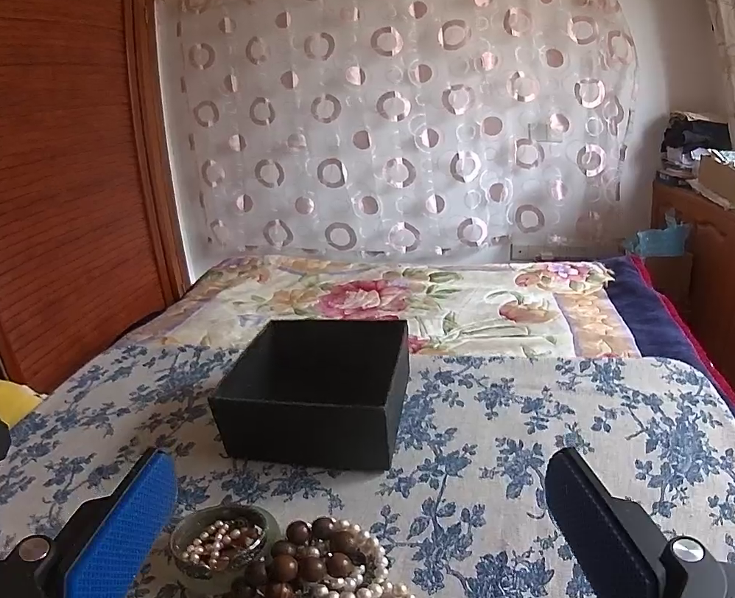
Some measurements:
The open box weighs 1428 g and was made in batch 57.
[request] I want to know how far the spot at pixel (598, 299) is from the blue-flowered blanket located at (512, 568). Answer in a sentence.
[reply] Measured point to point, the spot at pixel (598, 299) and the blue-flowered blanket located at (512, 568) are 3.8 feet apart.
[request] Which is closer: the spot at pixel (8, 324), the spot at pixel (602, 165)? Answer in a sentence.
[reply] Between the spot at pixel (602, 165) and the spot at pixel (8, 324), the nearer to the camera turns out to be the spot at pixel (8, 324).
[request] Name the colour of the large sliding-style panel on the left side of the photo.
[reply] The panel on the left is reddish brown.
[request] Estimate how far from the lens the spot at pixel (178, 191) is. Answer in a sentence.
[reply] The z-distance from the camera to the spot at pixel (178, 191) is 7.6 feet.
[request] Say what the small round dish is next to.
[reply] The small round dish is next to a pile of beads.
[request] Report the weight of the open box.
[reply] The open box weighs 1428 g.
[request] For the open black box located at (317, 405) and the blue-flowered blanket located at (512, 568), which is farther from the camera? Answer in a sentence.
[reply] In this photo, of the open black box located at (317, 405) and the blue-flowered blanket located at (512, 568), the more distant one is the open black box.
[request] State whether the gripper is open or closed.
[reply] The gripper is open.
